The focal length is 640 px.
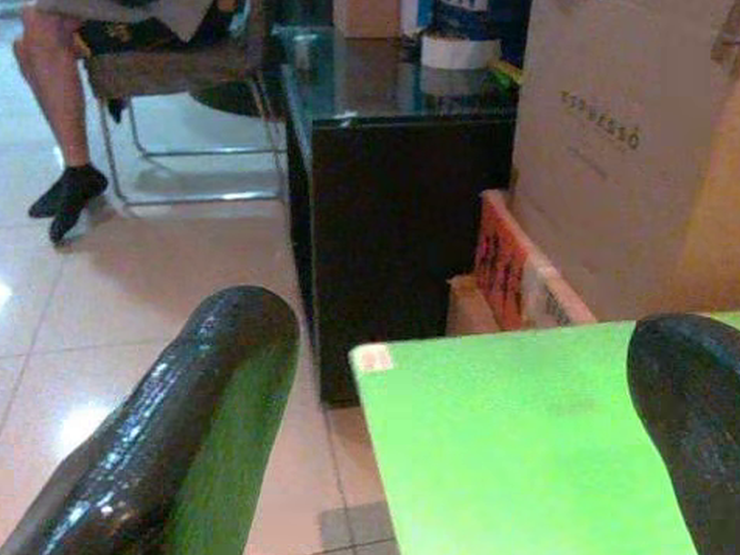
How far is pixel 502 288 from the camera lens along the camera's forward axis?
83.5cm

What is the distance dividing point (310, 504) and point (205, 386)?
94.5 centimetres

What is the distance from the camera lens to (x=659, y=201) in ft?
1.74

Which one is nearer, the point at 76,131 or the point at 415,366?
the point at 415,366

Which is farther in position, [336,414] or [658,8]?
[336,414]

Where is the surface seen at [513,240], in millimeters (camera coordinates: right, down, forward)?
(184, -47, 794)

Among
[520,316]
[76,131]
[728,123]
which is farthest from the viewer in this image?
[76,131]

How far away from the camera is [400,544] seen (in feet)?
1.04

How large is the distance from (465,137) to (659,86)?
0.35m

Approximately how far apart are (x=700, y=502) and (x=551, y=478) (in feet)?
0.96

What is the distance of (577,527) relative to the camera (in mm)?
326

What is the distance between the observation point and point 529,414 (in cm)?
39.6

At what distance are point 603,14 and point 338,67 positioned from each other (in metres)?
0.49

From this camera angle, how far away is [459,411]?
39.9cm

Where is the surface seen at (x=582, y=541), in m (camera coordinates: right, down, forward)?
(0.109, 0.136, 0.319)

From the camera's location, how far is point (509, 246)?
81.1cm

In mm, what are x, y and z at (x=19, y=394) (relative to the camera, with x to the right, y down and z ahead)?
(-599, 200, 1129)

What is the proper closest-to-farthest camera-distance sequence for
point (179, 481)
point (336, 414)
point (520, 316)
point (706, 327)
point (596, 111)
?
point (179, 481), point (706, 327), point (596, 111), point (520, 316), point (336, 414)

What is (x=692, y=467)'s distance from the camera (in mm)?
83

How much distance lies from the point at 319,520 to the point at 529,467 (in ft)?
2.13

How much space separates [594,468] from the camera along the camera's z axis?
1.179 ft

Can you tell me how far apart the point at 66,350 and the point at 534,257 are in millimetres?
907

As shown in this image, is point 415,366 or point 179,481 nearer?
point 179,481
